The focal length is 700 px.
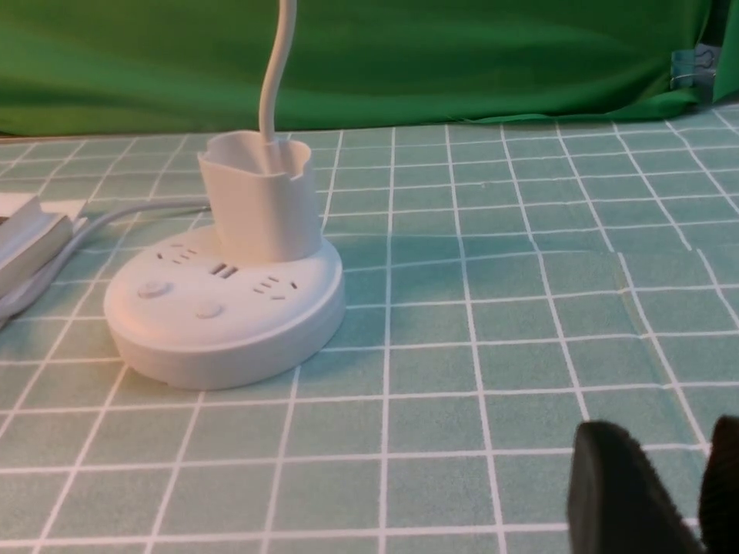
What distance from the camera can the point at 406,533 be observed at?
0.28 meters

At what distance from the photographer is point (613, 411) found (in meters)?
0.33

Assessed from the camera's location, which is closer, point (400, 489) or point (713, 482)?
point (713, 482)

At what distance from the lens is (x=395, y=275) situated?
43.0 centimetres

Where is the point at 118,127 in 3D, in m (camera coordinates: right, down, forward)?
(-0.216, -0.130, 0.616)

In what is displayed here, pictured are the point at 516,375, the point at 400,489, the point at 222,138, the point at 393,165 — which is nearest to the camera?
the point at 400,489

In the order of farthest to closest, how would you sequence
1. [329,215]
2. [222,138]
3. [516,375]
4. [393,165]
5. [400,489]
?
1. [393,165]
2. [329,215]
3. [222,138]
4. [516,375]
5. [400,489]

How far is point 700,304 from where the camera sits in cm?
38.4

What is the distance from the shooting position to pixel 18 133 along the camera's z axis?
0.63m

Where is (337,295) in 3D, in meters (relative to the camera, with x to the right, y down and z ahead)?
(-0.017, 0.010, 0.382)

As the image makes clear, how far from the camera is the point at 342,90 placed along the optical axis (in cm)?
59.1

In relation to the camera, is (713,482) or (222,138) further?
(222,138)

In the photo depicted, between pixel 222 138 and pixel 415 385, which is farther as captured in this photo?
pixel 222 138

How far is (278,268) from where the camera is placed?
388mm

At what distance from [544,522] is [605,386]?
3.40 inches

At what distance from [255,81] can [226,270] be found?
0.26m

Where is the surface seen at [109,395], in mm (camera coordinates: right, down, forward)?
(-133, 61, 364)

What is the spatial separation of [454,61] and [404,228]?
0.585ft

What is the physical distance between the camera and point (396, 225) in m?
0.48

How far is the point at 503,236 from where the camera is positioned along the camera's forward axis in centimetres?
45.6

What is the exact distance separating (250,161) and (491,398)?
0.18 m

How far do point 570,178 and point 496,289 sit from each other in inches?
5.89

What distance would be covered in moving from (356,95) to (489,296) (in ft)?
0.86
